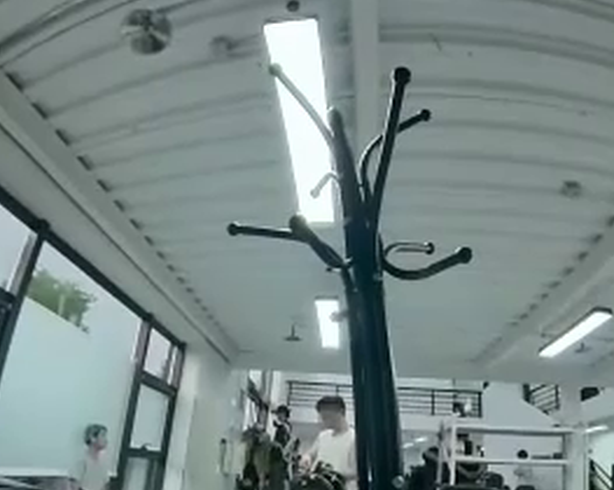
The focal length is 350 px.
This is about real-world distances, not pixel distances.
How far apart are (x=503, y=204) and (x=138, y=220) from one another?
8.941ft

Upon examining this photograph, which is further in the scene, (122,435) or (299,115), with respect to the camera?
(122,435)

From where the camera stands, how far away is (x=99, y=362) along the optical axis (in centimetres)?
254.8

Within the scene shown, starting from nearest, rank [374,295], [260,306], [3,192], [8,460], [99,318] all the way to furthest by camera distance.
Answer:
1. [374,295]
2. [8,460]
3. [3,192]
4. [99,318]
5. [260,306]

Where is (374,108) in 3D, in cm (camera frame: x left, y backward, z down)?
(-32.5, -175.6, -64.9)

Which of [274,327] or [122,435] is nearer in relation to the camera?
[122,435]

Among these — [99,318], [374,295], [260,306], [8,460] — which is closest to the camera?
[374,295]

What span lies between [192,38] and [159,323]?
2818mm

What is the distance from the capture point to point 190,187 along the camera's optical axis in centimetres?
247.2

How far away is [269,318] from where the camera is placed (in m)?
4.065

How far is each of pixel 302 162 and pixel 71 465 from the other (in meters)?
2.740

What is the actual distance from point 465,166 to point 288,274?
1738 millimetres

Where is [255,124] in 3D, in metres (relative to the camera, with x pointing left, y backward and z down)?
(0.273, -2.079, -0.695)

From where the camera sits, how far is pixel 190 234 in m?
2.880

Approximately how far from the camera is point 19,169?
1854 mm

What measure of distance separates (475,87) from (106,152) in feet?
7.101

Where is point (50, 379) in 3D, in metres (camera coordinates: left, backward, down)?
(1.845, -1.980, 0.874)

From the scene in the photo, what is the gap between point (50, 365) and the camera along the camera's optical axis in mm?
2010

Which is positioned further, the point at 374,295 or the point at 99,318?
the point at 99,318

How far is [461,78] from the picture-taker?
1832mm

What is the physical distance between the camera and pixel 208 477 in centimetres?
331.4

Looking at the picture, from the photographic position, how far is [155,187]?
2452 millimetres

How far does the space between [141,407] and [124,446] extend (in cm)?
46.9
